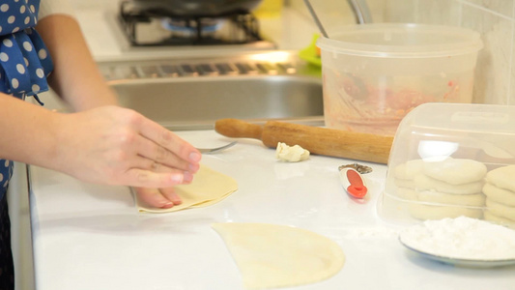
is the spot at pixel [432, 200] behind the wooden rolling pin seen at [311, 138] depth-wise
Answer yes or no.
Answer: no
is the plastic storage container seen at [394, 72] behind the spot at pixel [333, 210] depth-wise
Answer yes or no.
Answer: yes
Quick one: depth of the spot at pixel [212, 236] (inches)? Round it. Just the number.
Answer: 49
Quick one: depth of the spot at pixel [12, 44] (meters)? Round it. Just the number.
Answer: 1.40
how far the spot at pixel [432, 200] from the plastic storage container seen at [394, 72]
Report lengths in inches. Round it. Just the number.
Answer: 13
